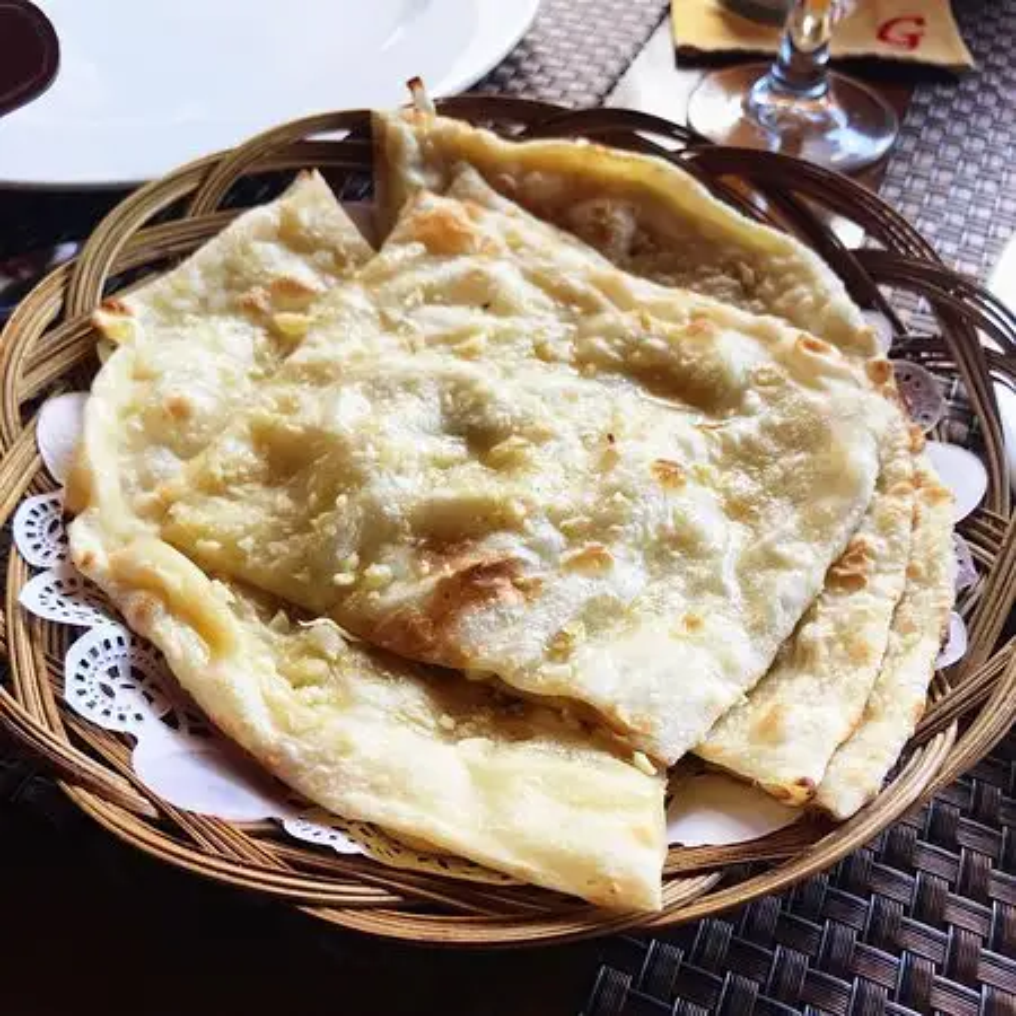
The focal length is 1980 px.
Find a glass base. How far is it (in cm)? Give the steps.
Position in the image: (795, 118)
Edge pixels: (689, 100), (895, 134)
Span in pixels = √((895 − 689)² + (134 − 100)²) = 209 px
Real span ≈ 7.0 cm
Depth = focal length × real span / span in pixels = 1980 × 7.0 / 209 = 66.3 cm
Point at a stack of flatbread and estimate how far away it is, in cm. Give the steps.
Position in the image: (522, 504)
Edge pixels: (95, 382), (942, 626)
Span in pixels = √((942 − 95)² + (626 − 382)²) = 881 px
Real span ≈ 21.2 cm
Depth = focal length × real span / span in pixels = 1980 × 21.2 / 881 = 47.6 cm
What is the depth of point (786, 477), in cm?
49.3
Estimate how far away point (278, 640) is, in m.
0.46
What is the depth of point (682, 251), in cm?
55.6
